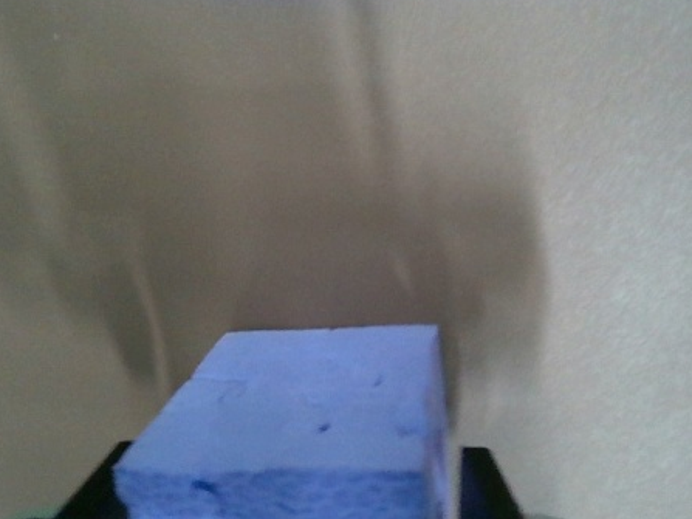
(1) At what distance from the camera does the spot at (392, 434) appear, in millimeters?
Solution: It's 110 mm away.
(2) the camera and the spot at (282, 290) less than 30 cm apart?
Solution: yes
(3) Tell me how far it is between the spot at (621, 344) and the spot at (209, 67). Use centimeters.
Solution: I get 12.1 cm.
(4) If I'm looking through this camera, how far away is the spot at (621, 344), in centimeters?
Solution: That's 14.8 cm.
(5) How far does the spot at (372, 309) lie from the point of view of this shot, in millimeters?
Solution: Its depth is about 157 mm.
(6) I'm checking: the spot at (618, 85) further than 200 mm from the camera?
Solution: no
